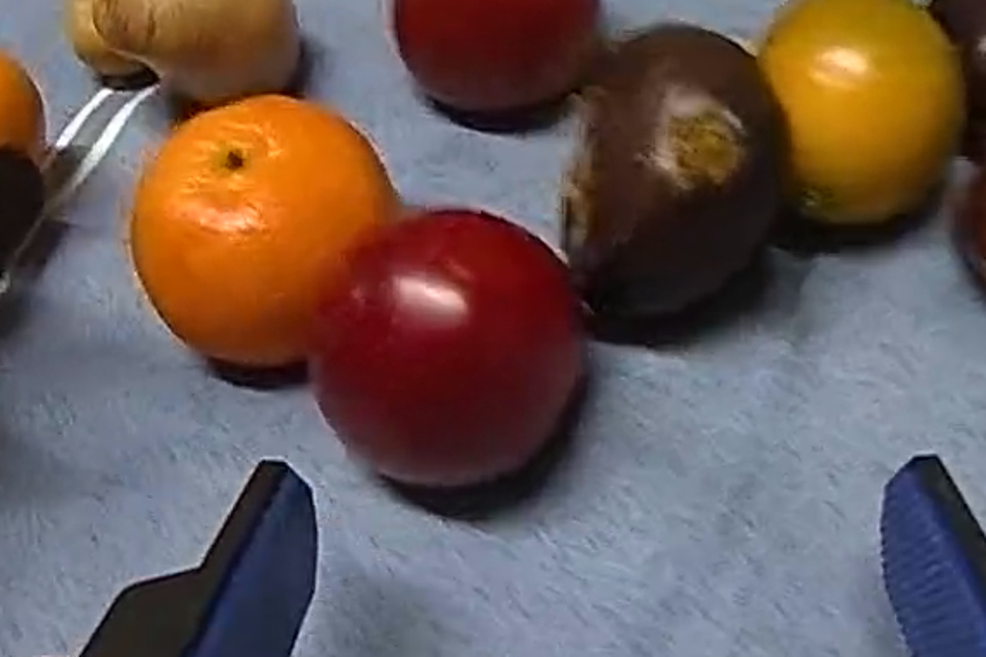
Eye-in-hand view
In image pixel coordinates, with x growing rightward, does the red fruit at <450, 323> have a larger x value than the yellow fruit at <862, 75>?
no
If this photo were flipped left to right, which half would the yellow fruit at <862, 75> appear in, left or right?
left
